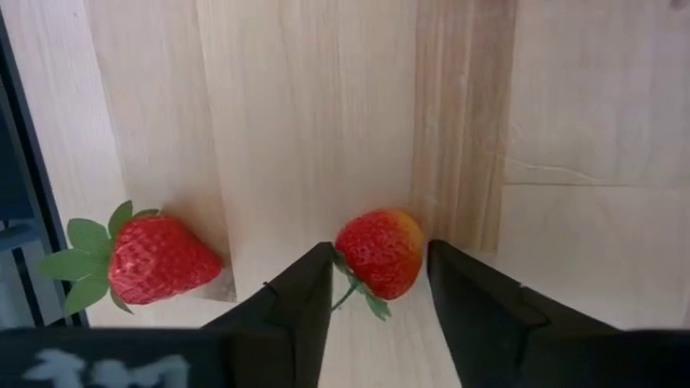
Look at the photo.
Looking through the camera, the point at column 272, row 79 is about 10.3 cm away.
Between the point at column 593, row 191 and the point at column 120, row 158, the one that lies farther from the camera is the point at column 120, row 158.
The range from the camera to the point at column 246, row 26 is 10.0 cm.
